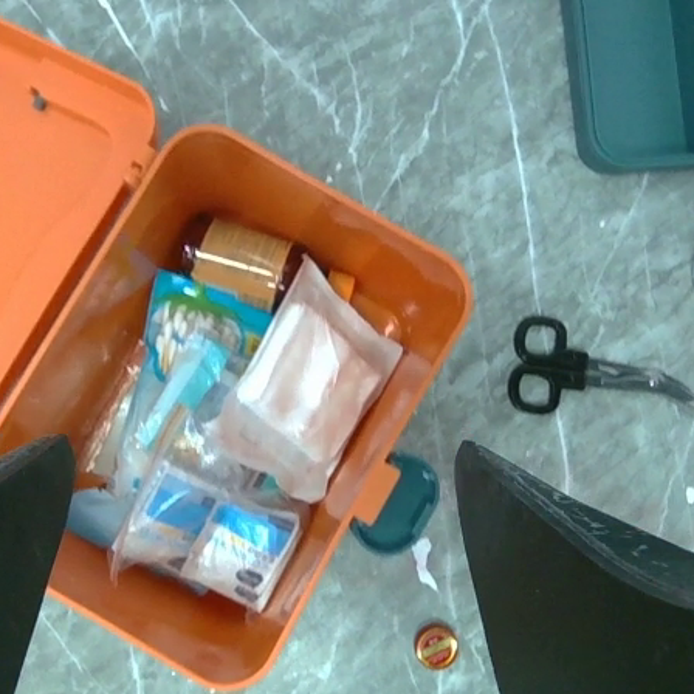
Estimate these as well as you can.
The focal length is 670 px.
Input: Where does the white scrap located at 420,566 sit laterally compared with the fingertips, in m? Just the number. Count left as positive.
Output: -0.086
Input: If the hand keeps moving straight where it points, how far until the fingertips are level with the white scrap located at 420,566, in m? Just the number.
Output: 0.090
